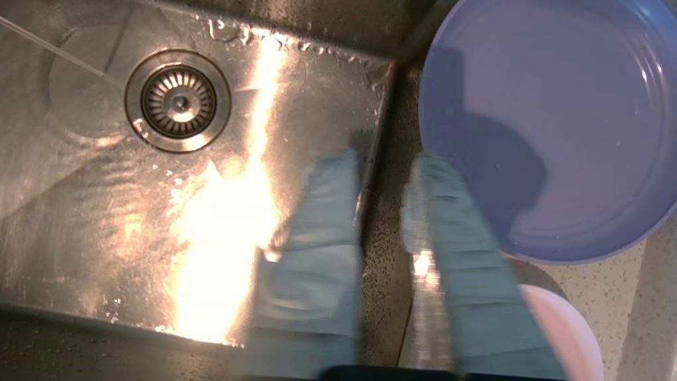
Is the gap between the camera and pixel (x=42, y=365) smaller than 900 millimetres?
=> yep
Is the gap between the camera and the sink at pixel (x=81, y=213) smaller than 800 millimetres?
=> yep
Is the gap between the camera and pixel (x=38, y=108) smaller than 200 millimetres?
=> nope
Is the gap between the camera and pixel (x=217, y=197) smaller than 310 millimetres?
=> nope
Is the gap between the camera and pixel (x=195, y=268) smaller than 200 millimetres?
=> nope
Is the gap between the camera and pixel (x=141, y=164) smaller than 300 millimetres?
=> nope
